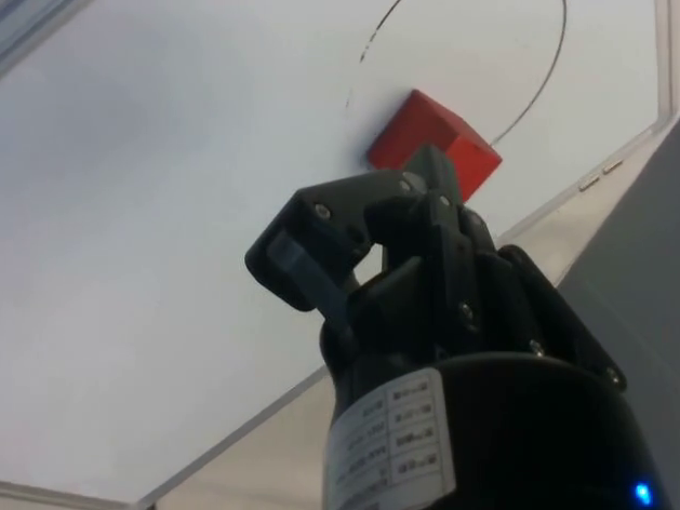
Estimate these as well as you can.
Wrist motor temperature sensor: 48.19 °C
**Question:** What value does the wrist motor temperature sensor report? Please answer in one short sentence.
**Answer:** The wrist motor temperature sensor reports 48.19 °C.

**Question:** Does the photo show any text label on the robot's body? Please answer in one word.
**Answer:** Yes

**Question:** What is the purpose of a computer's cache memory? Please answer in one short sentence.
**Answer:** Cache memory stores frequently used data so that the processor can access it quickly.

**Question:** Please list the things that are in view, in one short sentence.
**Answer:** The photo shows a black robotic gripper with a white label and a blue light, a red block, and a white board with dark curved lines.

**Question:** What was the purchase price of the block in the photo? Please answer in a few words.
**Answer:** The photo cannot show that.

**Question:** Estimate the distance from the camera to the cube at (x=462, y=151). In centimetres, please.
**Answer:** about 36.3 cm

